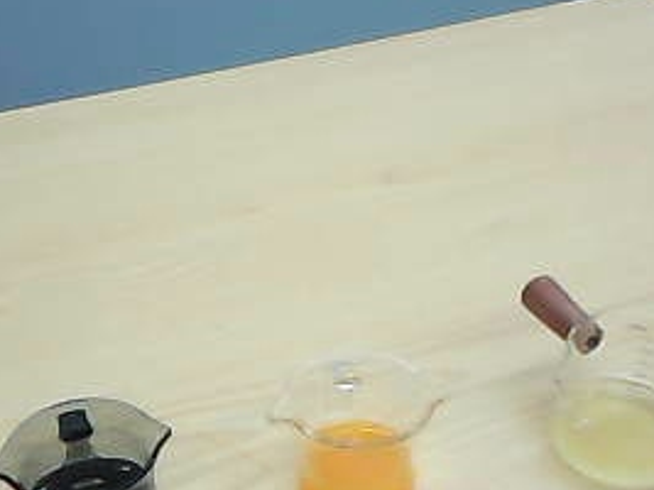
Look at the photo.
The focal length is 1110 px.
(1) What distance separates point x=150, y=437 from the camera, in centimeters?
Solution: ~42 cm
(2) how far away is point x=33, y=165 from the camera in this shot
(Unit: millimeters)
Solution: ~715 mm
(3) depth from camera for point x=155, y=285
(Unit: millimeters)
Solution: ~607 mm
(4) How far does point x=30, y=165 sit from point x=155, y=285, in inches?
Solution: ~6 in
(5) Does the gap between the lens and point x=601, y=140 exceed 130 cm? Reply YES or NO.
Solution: NO
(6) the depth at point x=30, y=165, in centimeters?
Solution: ~72 cm
